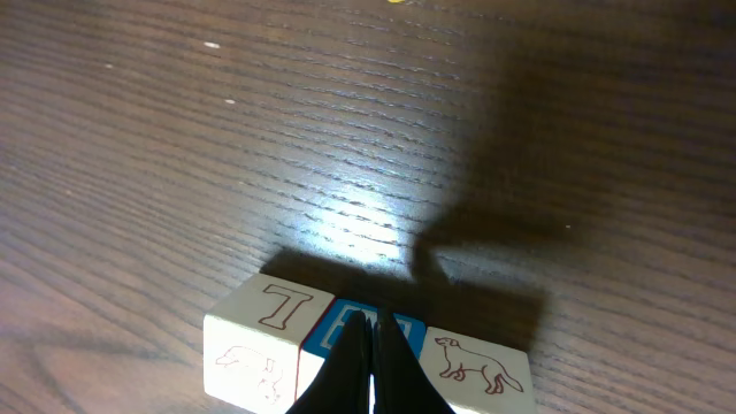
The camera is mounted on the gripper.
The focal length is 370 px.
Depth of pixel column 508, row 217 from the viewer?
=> That's 10.3 cm.
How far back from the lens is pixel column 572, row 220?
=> 9.8 cm from the camera.
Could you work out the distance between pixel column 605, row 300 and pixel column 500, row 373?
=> I'd say 3.5 cm.
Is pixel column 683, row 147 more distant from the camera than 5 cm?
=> yep
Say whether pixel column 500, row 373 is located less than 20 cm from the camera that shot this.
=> yep
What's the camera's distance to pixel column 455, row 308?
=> Estimated at 11.4 cm.
